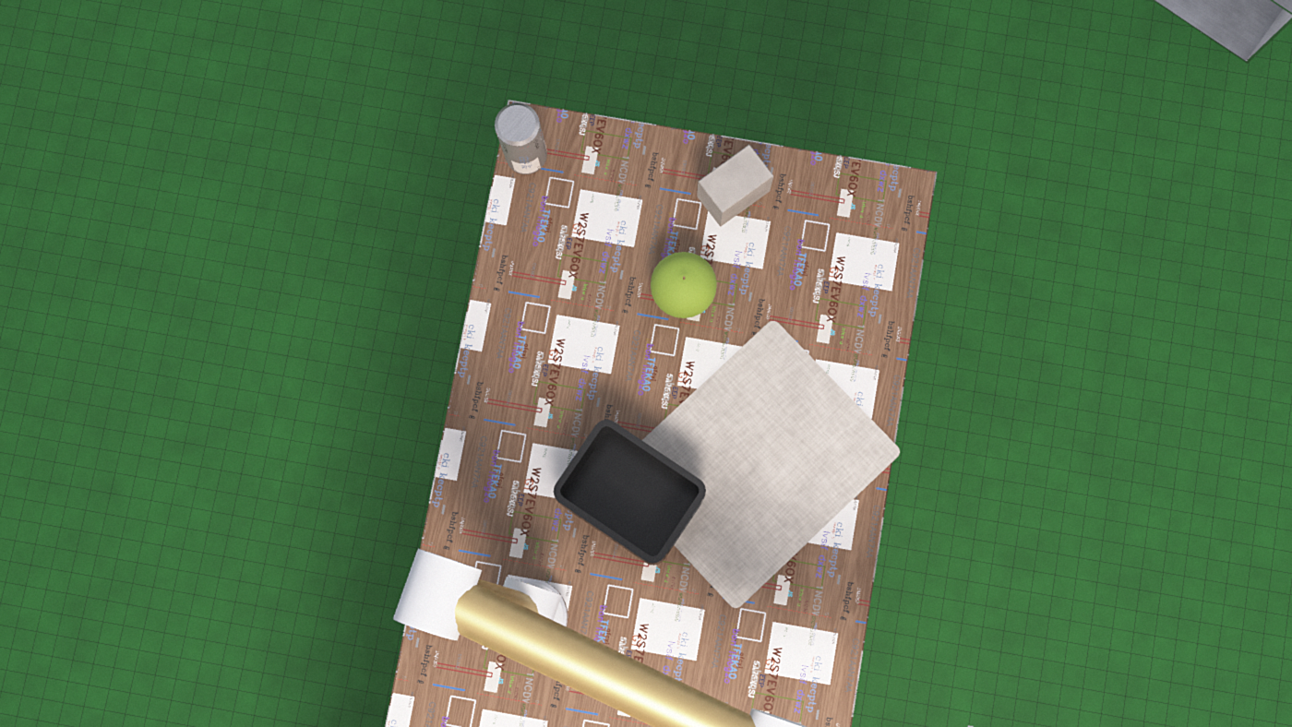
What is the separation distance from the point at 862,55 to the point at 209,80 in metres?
1.14

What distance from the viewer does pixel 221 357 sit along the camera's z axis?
276.1 cm

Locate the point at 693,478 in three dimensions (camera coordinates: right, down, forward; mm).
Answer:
(56, 135, 1913)

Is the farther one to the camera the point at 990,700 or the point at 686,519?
the point at 990,700

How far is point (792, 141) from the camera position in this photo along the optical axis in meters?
2.81

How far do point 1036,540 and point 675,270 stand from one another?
40.81 inches

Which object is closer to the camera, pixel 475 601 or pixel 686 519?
pixel 475 601

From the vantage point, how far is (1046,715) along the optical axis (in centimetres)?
265.4

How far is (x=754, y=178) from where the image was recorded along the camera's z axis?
77.88 inches

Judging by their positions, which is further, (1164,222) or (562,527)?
(1164,222)

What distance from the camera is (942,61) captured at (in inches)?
111.25

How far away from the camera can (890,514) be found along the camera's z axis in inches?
106.59

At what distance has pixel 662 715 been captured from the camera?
1.59 m

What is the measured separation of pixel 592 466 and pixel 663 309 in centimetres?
21.1

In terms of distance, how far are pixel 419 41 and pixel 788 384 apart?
45.92 inches

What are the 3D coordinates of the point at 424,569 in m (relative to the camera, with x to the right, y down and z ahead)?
(-0.214, 0.200, 1.583)

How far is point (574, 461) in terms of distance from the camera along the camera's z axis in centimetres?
191.8
